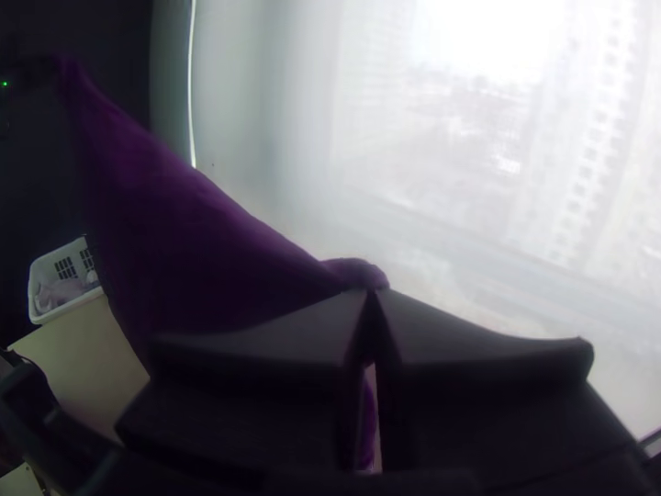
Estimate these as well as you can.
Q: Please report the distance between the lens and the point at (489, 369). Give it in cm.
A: 3.7
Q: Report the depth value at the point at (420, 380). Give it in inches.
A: 1.5
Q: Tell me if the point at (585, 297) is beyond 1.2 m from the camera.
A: nope
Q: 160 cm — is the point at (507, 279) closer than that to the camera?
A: yep
